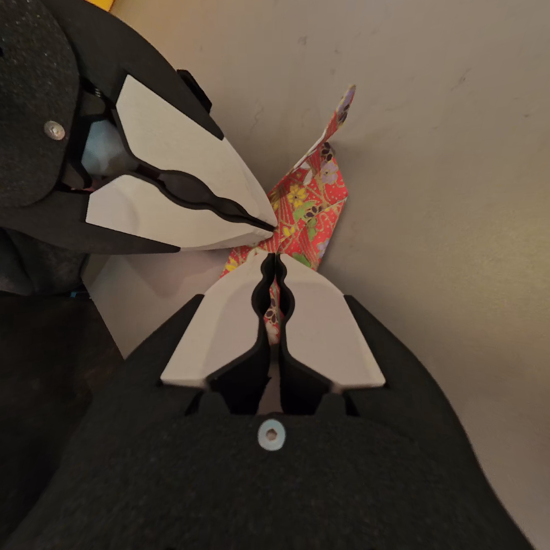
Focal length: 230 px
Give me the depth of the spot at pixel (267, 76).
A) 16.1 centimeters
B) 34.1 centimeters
A
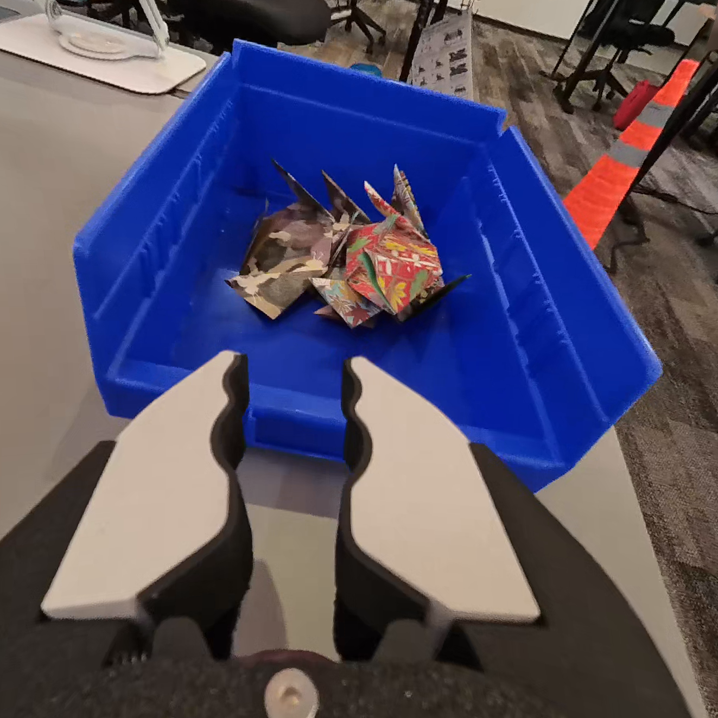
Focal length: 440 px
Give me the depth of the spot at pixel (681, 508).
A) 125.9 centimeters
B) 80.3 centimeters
A
